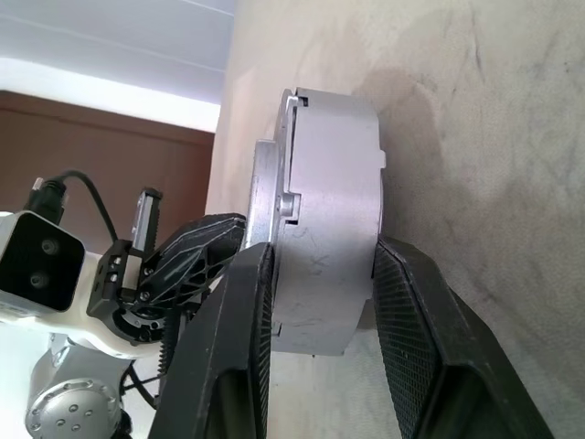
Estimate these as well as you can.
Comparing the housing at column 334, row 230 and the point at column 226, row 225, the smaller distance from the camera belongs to the housing at column 334, row 230.
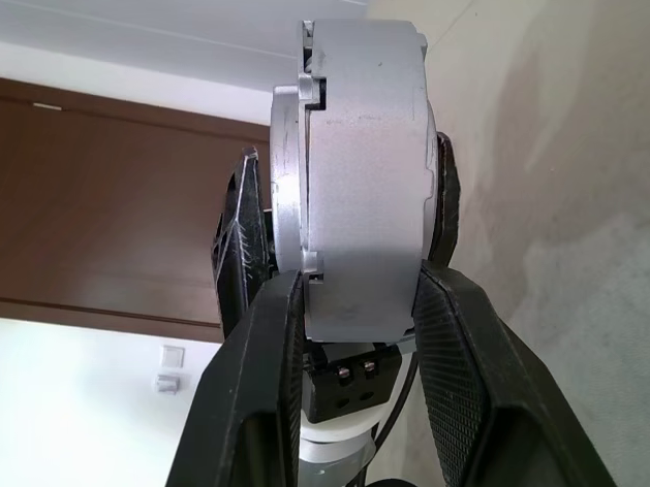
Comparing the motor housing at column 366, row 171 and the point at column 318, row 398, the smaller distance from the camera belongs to the motor housing at column 366, row 171.
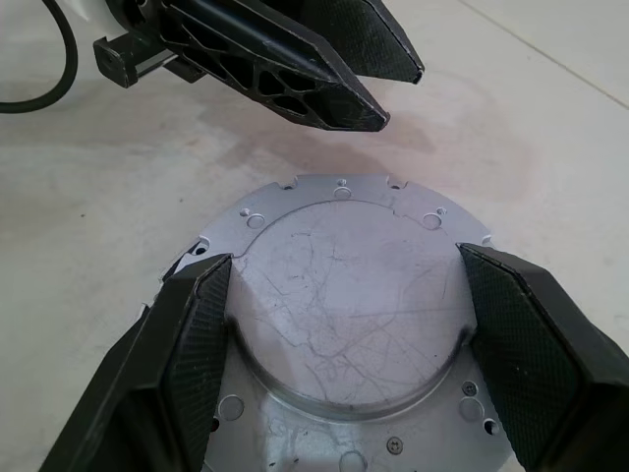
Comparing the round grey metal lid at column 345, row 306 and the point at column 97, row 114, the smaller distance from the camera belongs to the round grey metal lid at column 345, row 306.
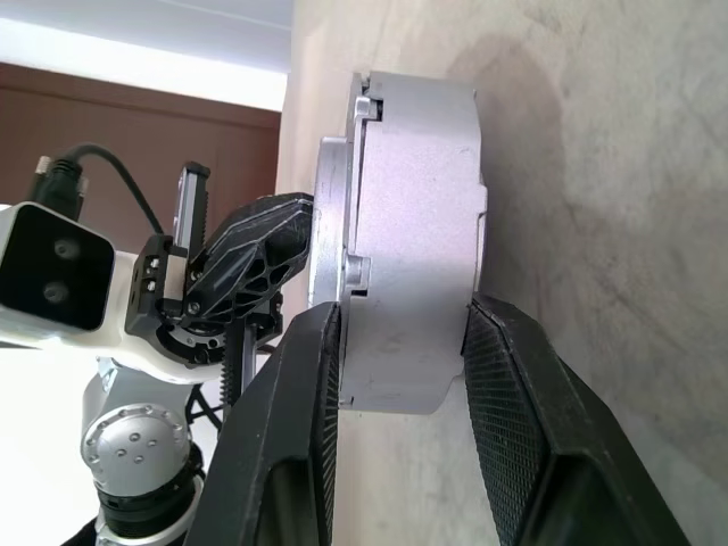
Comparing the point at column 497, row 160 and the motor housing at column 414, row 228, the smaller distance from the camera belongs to the motor housing at column 414, row 228.
